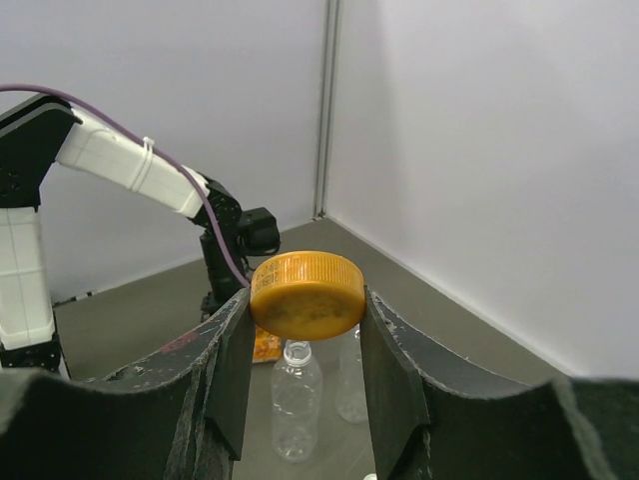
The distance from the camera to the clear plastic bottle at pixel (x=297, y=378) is 455 millimeters.
